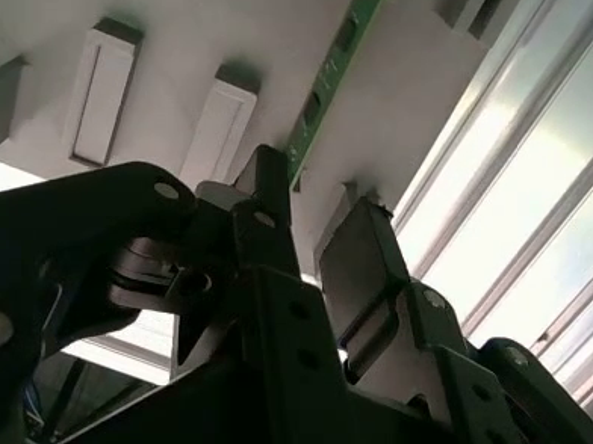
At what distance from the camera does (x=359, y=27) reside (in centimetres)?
20.5

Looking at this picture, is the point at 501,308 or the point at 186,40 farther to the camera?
the point at 501,308

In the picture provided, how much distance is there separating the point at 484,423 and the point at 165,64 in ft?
0.598

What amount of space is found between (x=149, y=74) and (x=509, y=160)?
15.0cm

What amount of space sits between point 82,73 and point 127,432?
0.180 metres

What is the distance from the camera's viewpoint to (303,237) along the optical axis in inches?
10.41

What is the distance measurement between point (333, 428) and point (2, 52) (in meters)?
0.213

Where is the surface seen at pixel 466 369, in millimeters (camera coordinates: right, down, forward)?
(29, 25, 101)

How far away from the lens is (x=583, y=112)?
0.795 feet

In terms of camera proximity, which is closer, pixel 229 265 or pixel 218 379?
pixel 218 379

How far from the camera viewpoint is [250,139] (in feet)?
0.793

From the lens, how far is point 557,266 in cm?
28.0

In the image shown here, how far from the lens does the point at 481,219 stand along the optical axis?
26.8 cm

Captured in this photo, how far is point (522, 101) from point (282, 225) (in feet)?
0.517

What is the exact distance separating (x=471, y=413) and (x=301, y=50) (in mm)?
165

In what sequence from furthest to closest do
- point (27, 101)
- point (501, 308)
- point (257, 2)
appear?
point (501, 308), point (27, 101), point (257, 2)

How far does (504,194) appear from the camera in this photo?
261 mm

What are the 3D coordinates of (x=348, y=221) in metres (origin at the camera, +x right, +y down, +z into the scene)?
(0.014, 0.000, 0.161)

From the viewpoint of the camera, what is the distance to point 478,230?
271mm

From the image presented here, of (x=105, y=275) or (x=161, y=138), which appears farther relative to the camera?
(x=161, y=138)

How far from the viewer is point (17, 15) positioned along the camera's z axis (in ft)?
0.719

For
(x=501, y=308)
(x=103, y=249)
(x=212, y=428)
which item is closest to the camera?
(x=212, y=428)

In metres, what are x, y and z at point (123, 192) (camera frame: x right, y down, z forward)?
(-0.031, -0.005, 0.105)
